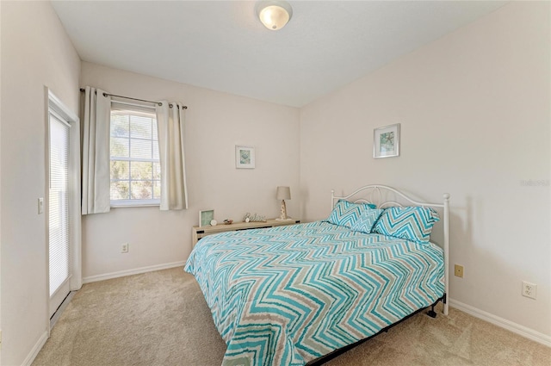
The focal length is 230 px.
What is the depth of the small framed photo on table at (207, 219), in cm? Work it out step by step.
Edge pixels: (206, 209), (206, 226)
Actual size ≈ 24.7 cm
Size in pixels = 226 - 209 = 17 px
Distance = focal length · actual size / size in pixels = 230 · 24.7 / 17 = 334.2 cm
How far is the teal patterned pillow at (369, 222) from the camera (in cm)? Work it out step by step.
Edge pixels: (351, 229), (383, 209)
Actual size ≈ 40.8 cm
Size in pixels = √((383 - 351)² + (229 - 209)²) = 38 px
Distance = focal length · actual size / size in pixels = 230 · 40.8 / 38 = 246.9 cm
